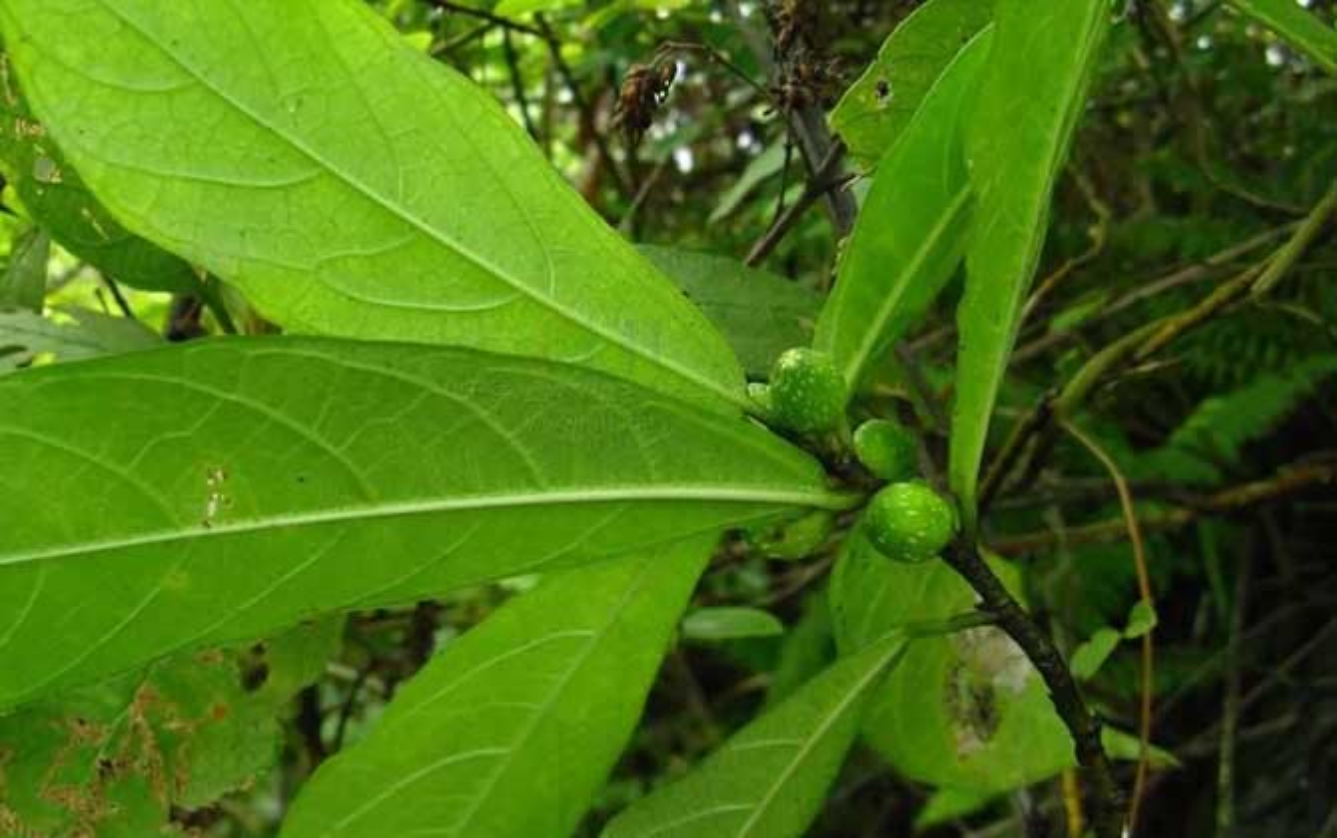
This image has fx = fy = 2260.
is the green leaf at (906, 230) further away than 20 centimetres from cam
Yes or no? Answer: yes
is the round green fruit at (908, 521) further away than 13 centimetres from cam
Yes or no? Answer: yes
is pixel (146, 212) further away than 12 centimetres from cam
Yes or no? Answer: yes
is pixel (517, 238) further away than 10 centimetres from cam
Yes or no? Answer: yes
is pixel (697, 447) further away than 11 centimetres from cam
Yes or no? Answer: yes
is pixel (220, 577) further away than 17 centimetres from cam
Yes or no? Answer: yes
